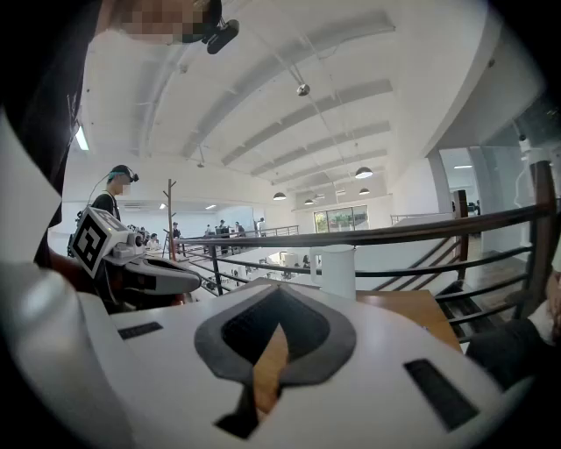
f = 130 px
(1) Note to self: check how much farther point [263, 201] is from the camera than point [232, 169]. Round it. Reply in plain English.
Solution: Depth-wise, point [263, 201] exceeds point [232, 169] by 1.2 m.
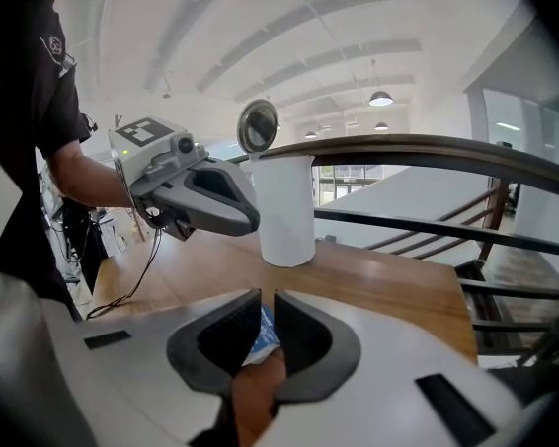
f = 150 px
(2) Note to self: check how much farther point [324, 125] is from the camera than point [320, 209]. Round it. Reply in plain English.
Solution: Depth-wise, point [324, 125] exceeds point [320, 209] by 4.7 m.
